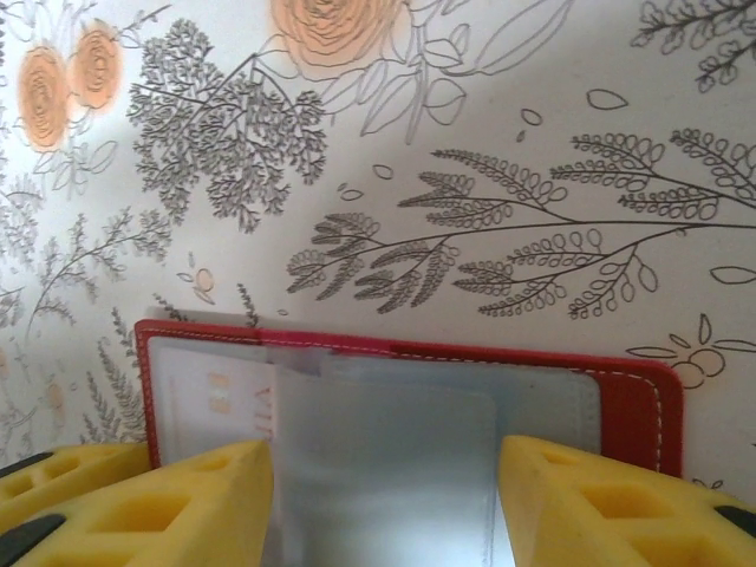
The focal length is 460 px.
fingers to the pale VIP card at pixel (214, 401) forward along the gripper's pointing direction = 0.040 meters
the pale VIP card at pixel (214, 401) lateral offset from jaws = 0.050 meters to the left
